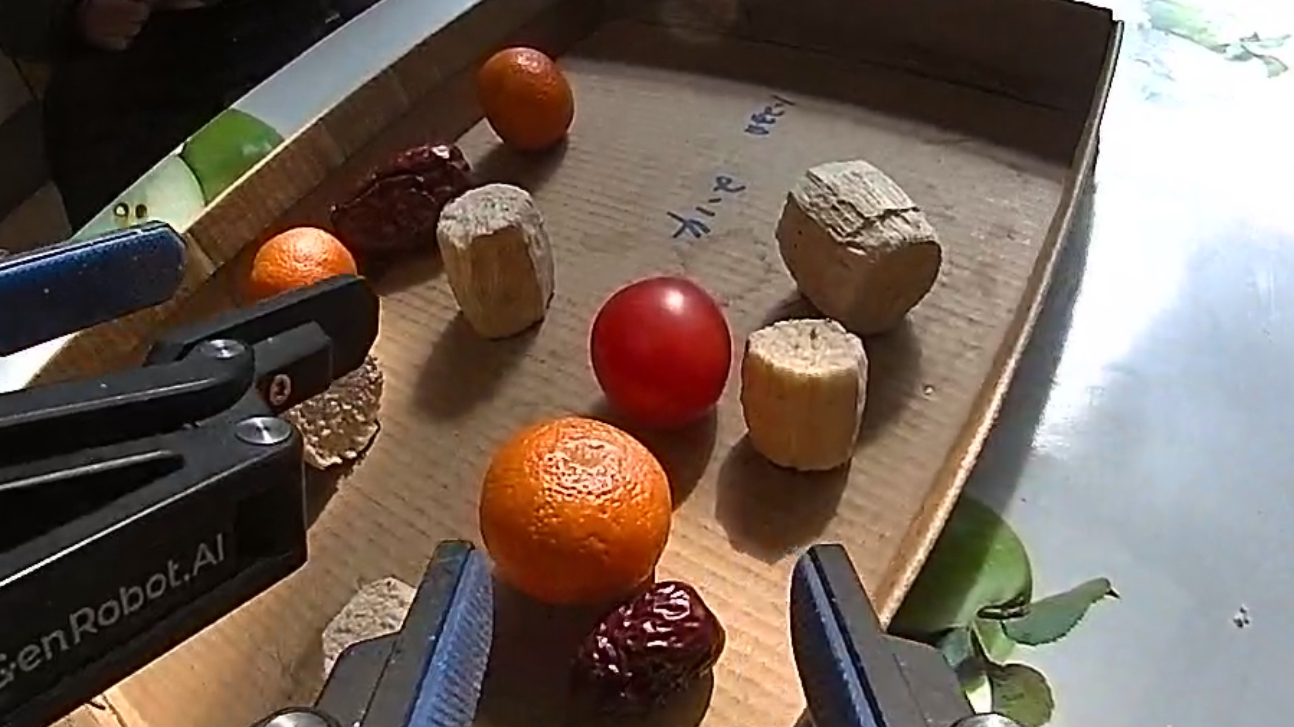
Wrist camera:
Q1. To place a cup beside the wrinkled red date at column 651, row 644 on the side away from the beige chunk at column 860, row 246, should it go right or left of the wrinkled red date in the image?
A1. Left

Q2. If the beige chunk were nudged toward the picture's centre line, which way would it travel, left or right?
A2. Left

